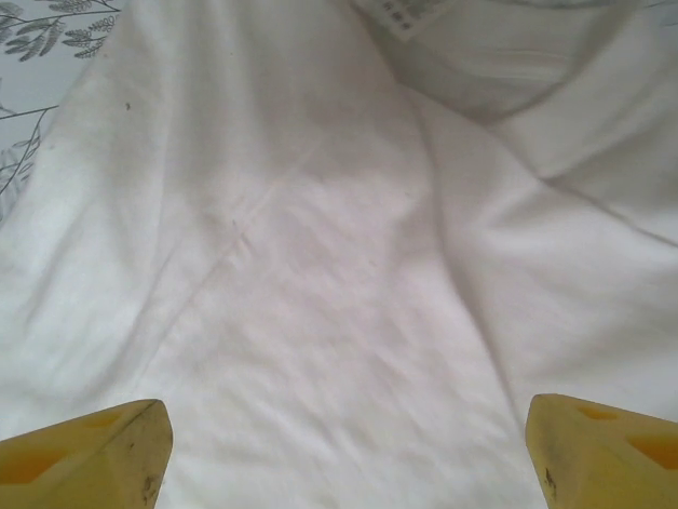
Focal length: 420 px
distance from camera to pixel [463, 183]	16.1 centimetres
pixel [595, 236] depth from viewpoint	15.6 centimetres
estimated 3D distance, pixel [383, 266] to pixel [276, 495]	10.7 centimetres
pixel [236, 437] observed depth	17.7 centimetres
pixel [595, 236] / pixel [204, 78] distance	16.4 centimetres
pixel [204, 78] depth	17.1 centimetres
